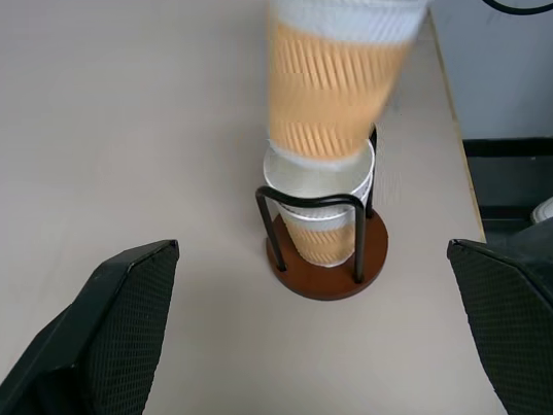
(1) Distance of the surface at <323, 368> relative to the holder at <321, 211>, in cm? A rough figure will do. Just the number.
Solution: 13
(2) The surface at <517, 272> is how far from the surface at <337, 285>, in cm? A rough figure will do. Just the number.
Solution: 26
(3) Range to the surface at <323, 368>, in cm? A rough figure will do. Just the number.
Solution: 30
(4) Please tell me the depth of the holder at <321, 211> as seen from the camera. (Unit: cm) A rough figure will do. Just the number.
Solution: 25
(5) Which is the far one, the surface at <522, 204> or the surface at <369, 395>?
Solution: surface at <522, 204>
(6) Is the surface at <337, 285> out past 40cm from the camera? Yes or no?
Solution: No.
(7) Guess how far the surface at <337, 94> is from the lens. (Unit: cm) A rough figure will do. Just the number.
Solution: 19
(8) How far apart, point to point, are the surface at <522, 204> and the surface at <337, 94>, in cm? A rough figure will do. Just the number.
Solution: 106
